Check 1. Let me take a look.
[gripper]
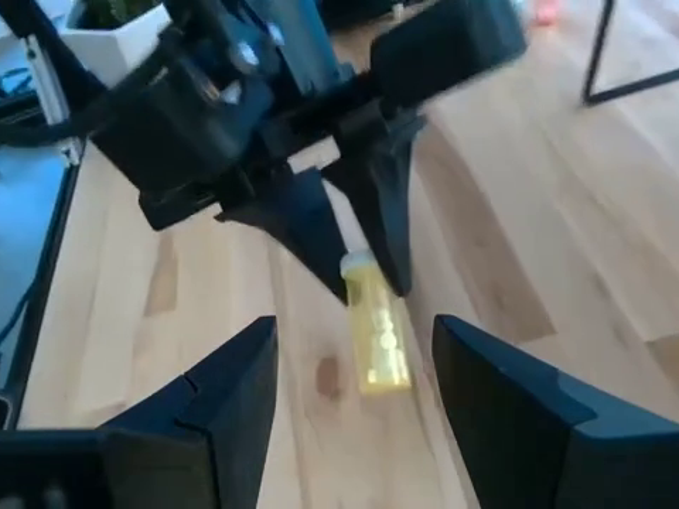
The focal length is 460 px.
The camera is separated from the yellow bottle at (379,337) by 24 cm.
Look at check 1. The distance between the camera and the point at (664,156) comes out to 37 cm.
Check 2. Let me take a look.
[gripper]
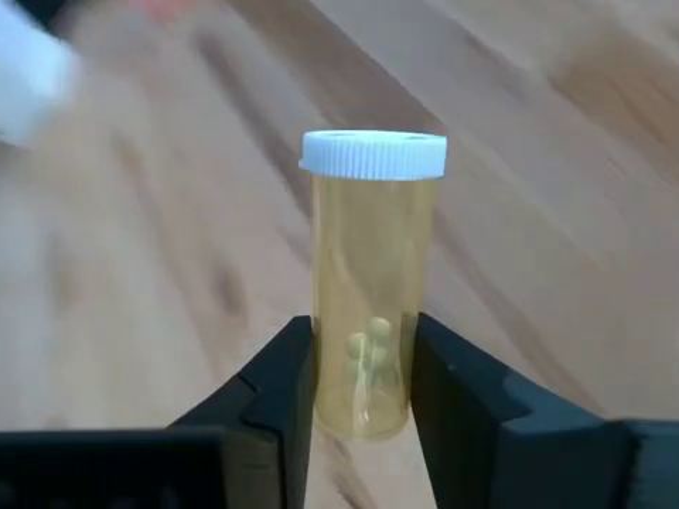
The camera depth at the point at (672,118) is 19 cm.
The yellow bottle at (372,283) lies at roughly 9 cm from the camera.
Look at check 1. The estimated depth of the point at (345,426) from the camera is 30 cm.
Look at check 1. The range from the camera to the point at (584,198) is 36 cm.
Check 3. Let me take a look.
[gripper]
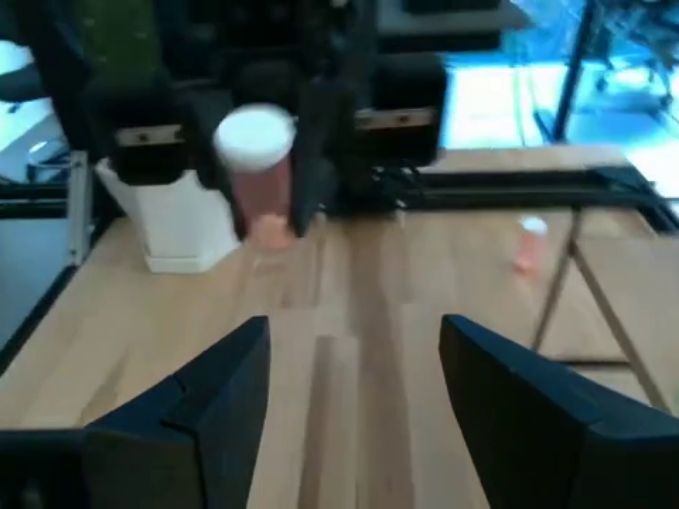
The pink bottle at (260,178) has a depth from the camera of 17 cm.
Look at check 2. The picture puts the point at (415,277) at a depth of 9 cm.
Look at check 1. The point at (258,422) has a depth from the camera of 8 cm.
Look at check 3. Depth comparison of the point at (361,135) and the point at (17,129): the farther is the point at (17,129).
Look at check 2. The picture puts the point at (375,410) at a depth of 9 cm.
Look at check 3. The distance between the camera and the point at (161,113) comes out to 23 cm.
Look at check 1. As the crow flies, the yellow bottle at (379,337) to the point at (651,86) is 36 cm.
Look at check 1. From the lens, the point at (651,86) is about 41 cm away.
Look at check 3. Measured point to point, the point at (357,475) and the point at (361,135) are 26 cm apart.
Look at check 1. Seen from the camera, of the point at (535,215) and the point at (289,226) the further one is the point at (535,215).
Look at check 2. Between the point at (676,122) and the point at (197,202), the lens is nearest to the point at (676,122).
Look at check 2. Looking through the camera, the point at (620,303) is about 18 cm away.
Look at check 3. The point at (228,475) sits 7 cm from the camera.
